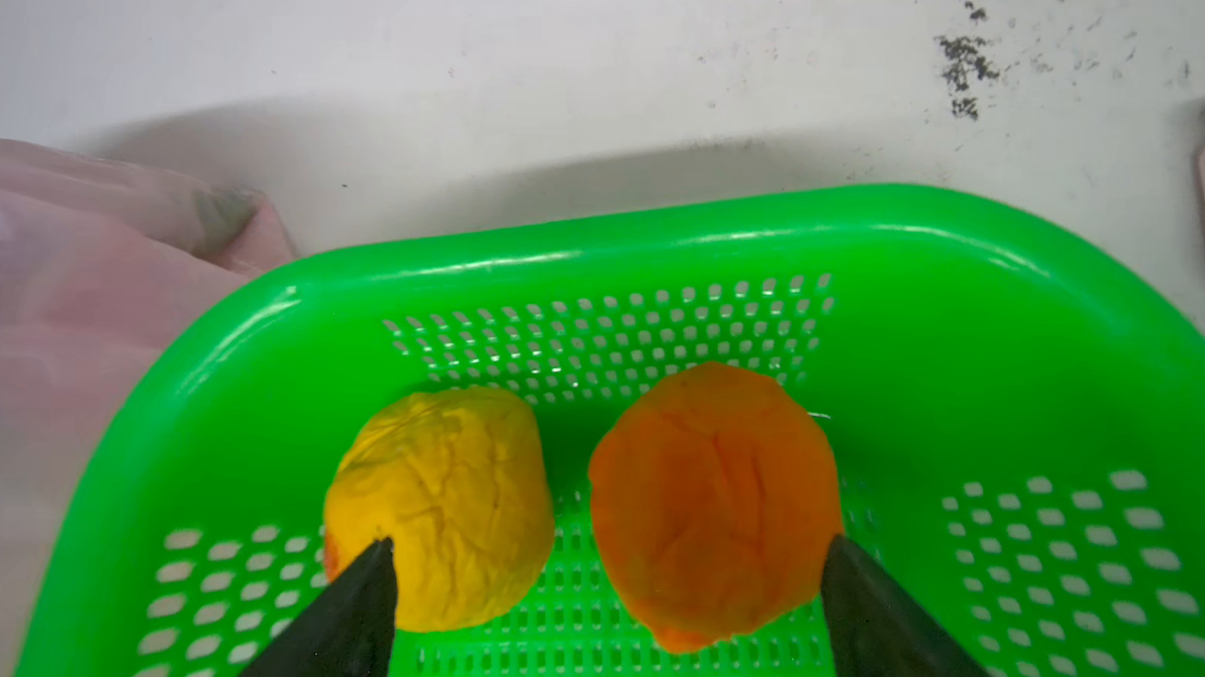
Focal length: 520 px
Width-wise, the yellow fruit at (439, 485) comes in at 6 cm.
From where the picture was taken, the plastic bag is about 16 cm away.
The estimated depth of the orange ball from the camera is 12 cm.
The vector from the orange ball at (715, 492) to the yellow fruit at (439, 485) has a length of 7 cm.
